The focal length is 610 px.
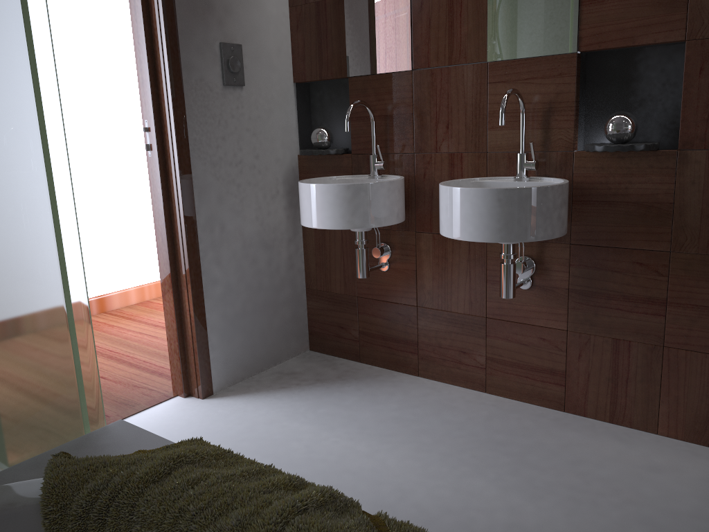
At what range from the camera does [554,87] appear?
2070mm

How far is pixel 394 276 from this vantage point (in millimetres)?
2627

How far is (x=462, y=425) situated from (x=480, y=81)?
1.24 m

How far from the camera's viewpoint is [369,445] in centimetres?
210

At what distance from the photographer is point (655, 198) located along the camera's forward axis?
6.39 feet

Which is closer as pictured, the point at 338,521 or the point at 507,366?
the point at 338,521

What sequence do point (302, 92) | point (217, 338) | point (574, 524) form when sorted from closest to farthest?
1. point (574, 524)
2. point (217, 338)
3. point (302, 92)

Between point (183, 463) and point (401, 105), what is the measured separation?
1.76 metres

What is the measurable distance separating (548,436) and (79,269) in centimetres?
160

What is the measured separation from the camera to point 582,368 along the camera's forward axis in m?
2.20

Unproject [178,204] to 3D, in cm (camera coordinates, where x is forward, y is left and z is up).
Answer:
(236, 68, 24)

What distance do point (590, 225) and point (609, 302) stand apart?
0.27 m

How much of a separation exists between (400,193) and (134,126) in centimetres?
231

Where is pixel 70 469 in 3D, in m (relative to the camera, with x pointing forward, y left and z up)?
(1.04, 0.48, -0.34)

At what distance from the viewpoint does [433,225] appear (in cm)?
246

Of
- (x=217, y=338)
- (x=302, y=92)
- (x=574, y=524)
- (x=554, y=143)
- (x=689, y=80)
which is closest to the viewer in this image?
(x=574, y=524)

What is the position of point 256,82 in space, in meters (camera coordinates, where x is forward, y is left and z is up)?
(2.59, 0.41, 0.77)

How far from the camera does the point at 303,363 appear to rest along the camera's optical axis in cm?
287

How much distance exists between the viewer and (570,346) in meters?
2.21

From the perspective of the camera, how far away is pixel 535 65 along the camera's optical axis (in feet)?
6.86

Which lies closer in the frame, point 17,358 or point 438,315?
point 17,358

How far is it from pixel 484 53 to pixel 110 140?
2532mm

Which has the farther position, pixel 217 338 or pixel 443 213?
pixel 217 338
